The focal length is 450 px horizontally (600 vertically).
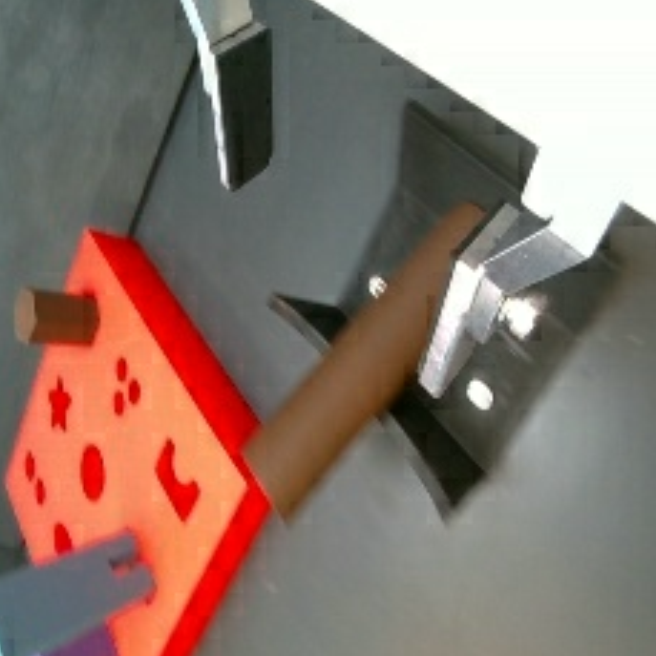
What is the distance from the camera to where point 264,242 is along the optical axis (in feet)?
1.096

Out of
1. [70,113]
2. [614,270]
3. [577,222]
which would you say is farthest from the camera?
[70,113]

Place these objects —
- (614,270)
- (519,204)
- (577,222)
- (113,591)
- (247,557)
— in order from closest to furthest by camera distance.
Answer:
1. (577,222)
2. (614,270)
3. (519,204)
4. (113,591)
5. (247,557)

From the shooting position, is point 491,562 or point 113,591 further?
point 113,591

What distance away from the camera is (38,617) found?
250mm

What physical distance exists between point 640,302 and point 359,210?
15.6 cm

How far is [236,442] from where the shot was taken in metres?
0.296

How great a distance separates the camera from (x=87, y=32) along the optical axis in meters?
0.349

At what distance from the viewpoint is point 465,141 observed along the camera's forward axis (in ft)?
0.748

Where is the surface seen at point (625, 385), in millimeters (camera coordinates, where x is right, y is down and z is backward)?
(143, 21, -221)

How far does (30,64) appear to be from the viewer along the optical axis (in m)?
0.348

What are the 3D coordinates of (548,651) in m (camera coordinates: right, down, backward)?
(0.113, 0.125, -0.232)

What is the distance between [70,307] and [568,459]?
0.345 meters

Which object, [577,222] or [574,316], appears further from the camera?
[574,316]

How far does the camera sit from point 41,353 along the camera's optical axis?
0.429 metres

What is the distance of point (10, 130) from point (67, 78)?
0.060 m

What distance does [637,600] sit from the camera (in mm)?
215

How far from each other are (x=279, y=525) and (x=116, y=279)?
0.628 ft

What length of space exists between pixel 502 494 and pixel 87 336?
31.4 centimetres

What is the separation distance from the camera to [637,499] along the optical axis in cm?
21.7

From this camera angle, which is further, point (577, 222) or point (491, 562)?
point (491, 562)

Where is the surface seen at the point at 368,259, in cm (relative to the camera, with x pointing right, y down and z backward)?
(2.5, -3.2, -28.4)

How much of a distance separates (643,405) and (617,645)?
0.088 metres
